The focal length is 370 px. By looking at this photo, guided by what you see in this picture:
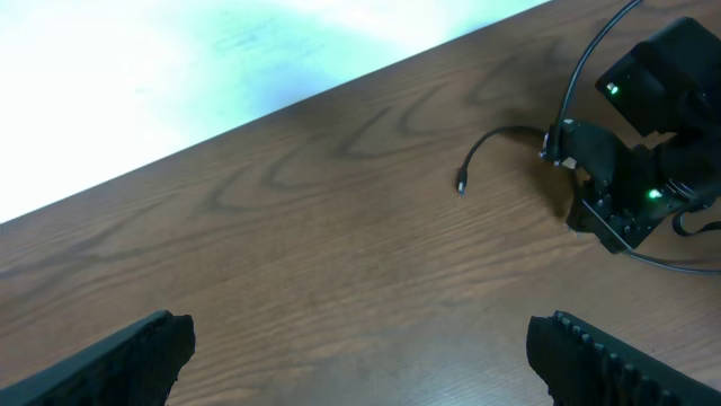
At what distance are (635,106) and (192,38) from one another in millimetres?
418

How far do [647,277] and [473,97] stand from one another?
31.6 cm

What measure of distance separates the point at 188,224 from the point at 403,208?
0.299 m

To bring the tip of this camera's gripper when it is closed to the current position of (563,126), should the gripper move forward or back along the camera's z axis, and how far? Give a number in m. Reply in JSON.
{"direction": "forward", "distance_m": 0.268}

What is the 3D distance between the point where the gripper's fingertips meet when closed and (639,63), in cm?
30.2

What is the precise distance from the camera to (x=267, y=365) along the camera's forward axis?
44.6 cm

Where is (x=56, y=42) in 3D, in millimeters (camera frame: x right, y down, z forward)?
(-282, -148, 333)

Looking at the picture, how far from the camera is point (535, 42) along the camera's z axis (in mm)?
543

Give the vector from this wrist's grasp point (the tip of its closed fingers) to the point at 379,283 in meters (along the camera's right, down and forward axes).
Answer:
(0.021, 0.067, 0.367)

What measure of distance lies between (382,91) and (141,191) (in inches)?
15.04

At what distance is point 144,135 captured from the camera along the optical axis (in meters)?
0.488

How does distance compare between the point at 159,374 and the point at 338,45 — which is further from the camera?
the point at 338,45

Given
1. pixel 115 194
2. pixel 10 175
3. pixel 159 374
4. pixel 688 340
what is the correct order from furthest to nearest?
pixel 115 194 > pixel 10 175 > pixel 688 340 > pixel 159 374

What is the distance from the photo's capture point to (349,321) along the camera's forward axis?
0.452m

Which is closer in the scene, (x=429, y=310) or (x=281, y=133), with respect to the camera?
(x=429, y=310)

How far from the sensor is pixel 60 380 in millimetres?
61

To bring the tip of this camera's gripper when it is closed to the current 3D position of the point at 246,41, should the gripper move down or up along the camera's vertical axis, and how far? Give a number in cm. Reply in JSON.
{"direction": "up", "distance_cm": 21.8}

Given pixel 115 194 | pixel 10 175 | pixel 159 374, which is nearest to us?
pixel 159 374

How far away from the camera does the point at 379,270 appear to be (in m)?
0.468

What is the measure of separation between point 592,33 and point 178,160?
642 mm

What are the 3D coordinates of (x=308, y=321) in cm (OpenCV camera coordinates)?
(-6.9, 14.8, 45.7)

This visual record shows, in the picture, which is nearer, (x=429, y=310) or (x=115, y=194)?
(x=429, y=310)

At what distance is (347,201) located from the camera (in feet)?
1.633

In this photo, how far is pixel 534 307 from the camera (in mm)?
438

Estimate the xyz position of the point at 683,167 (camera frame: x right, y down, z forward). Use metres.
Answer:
(0.246, -0.028, 0.278)

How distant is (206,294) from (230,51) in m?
0.305

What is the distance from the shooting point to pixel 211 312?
47.1cm
